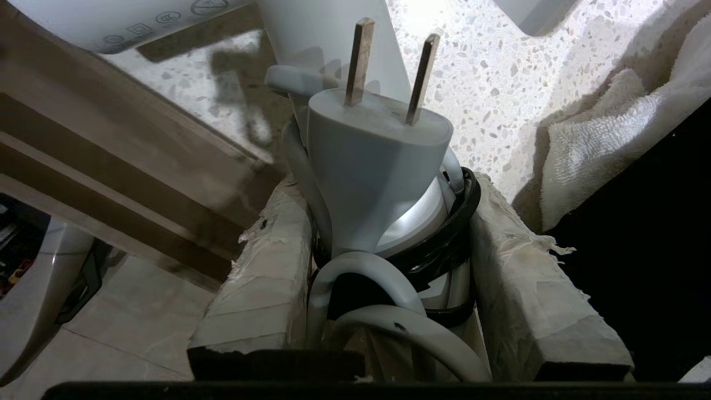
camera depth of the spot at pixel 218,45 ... 68.1 cm.
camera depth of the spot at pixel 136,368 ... 103.7 cm.
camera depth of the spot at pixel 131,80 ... 66.9 cm.
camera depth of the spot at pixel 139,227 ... 62.2 cm.
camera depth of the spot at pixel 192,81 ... 69.6 cm.
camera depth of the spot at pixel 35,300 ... 78.2 cm.
